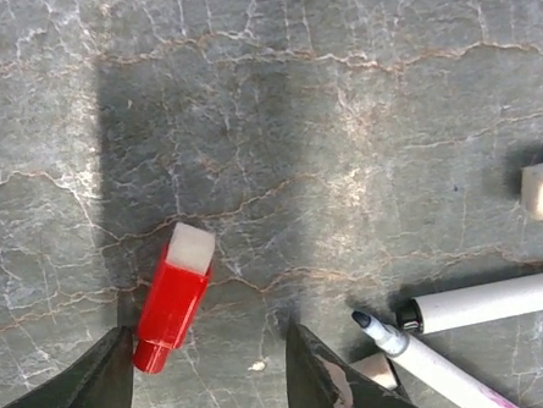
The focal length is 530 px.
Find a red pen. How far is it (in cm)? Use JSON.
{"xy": [183, 264], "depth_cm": 13.4}
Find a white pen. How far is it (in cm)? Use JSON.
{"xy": [410, 354], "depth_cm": 14.5}
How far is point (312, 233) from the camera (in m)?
0.14
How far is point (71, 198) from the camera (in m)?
0.13
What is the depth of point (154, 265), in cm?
13.9
